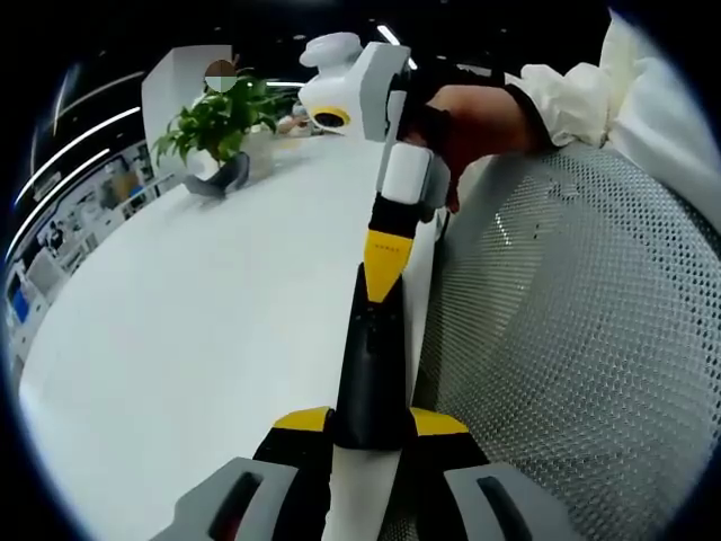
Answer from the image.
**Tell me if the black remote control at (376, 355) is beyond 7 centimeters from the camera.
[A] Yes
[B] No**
[A]

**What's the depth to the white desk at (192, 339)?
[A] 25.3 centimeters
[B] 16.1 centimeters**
[B]

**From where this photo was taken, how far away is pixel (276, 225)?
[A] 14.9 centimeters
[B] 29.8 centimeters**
[B]

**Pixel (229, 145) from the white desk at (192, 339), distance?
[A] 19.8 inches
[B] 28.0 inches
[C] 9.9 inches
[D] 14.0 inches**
[A]

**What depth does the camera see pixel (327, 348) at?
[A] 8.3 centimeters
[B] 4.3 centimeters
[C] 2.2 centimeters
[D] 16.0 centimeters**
[D]

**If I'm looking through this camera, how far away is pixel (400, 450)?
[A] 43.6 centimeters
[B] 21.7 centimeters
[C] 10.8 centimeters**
[C]

